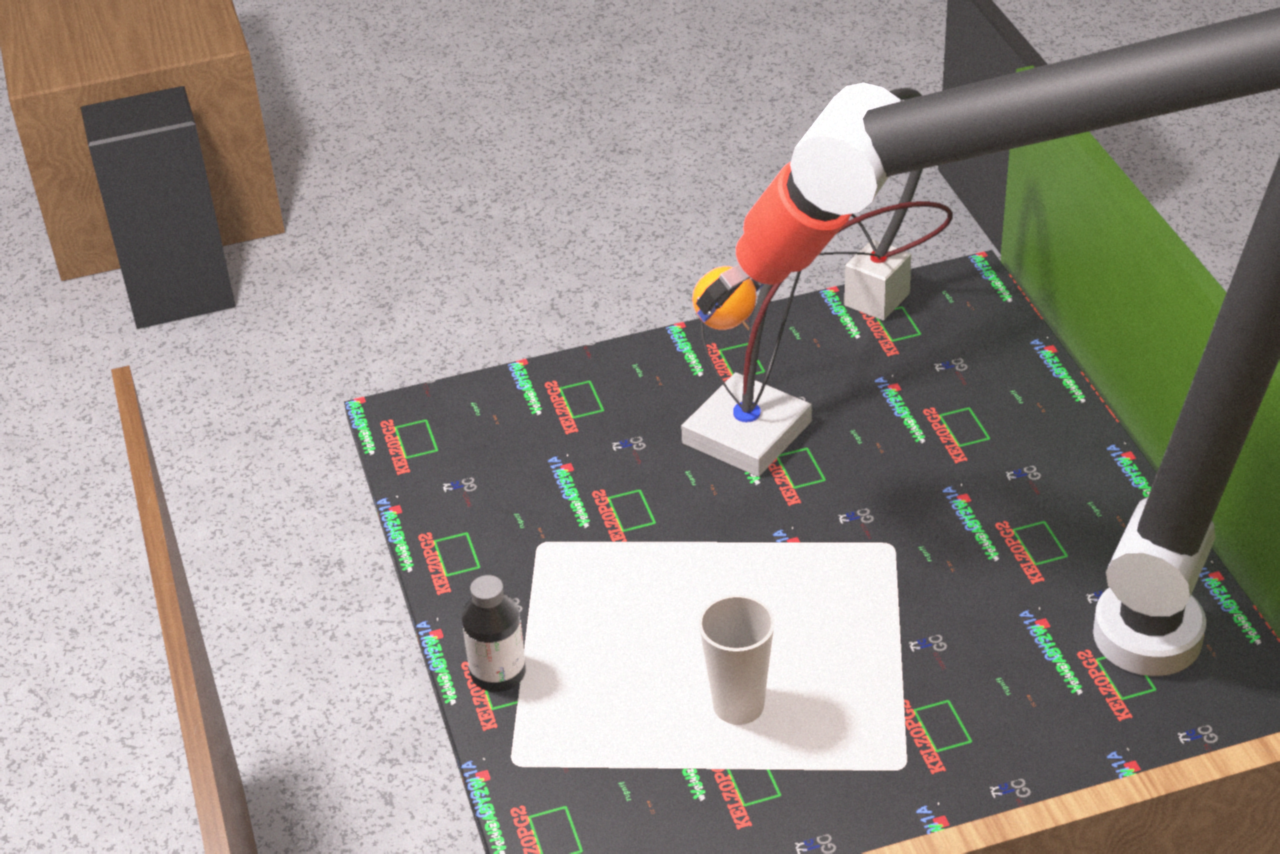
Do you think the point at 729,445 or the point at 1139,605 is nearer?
the point at 1139,605

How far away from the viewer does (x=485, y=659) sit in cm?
200.9

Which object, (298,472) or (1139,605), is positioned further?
(298,472)

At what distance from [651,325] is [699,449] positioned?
113.7 cm

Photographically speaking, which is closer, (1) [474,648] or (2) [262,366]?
(1) [474,648]

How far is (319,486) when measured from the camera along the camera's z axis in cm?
315.3

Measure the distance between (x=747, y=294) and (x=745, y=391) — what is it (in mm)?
267

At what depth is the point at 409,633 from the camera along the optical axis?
2.923 metres

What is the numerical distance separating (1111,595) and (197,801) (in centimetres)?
88.0

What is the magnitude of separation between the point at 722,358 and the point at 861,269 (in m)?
0.188

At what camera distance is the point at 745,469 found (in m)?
2.251

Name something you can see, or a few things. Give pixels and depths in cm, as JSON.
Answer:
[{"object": "bottle", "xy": [493, 636], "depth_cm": 198.7}]

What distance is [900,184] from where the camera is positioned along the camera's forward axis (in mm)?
3655

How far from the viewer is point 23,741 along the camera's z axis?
2810 mm

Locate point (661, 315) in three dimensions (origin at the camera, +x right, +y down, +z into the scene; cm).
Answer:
(3.5, -18.0, 341.7)

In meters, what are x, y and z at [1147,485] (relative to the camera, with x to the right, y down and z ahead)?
(0.529, 0.061, 2.210)

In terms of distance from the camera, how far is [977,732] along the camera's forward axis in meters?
1.976

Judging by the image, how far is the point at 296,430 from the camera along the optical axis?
10.662ft
